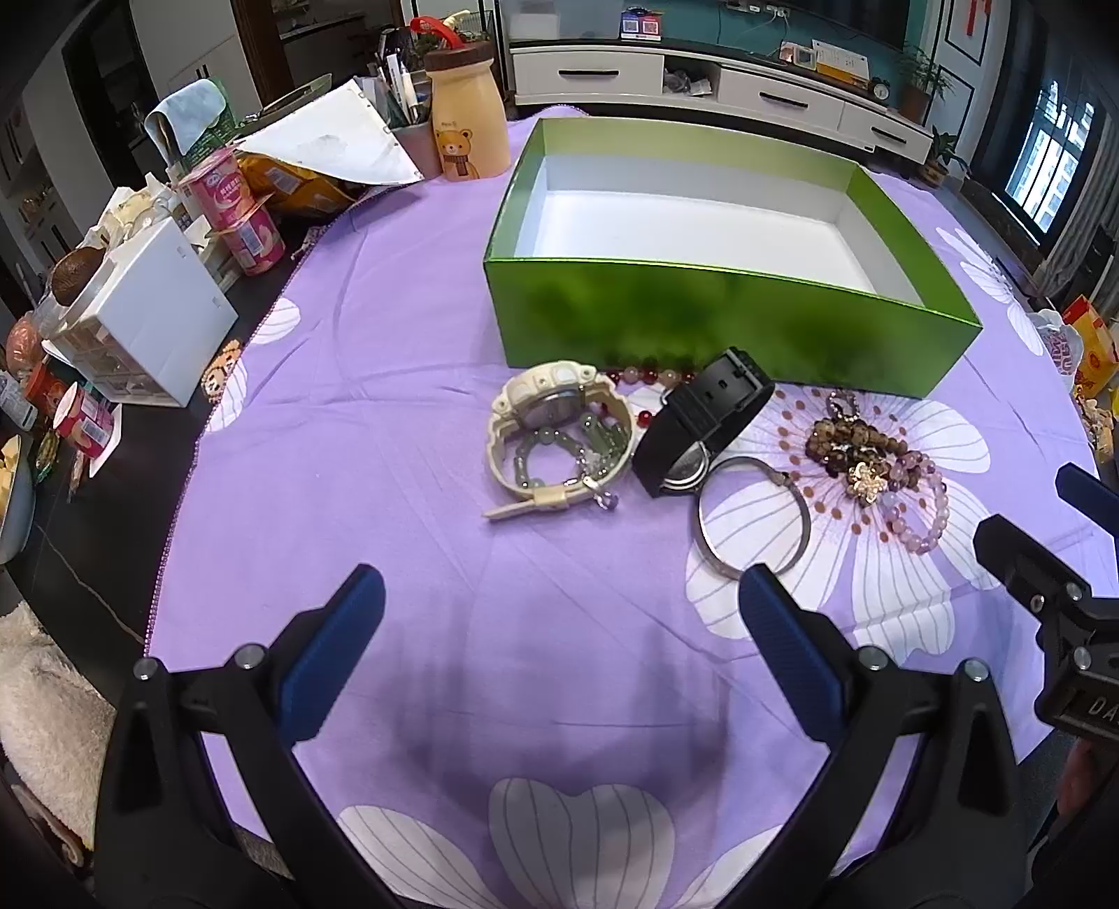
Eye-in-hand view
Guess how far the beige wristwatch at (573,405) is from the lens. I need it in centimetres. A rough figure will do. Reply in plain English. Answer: The beige wristwatch at (573,405) sits about 20 cm away.
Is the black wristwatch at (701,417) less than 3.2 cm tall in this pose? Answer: no
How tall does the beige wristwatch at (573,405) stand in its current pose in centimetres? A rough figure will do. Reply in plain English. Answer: It's 4 cm tall.
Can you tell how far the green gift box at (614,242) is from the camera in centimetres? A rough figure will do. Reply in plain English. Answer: I'd estimate 28 cm.
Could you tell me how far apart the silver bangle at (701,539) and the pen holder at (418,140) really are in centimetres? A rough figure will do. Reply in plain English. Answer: Looks like 41 cm.
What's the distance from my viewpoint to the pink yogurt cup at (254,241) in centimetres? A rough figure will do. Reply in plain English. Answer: Looks like 29 cm.
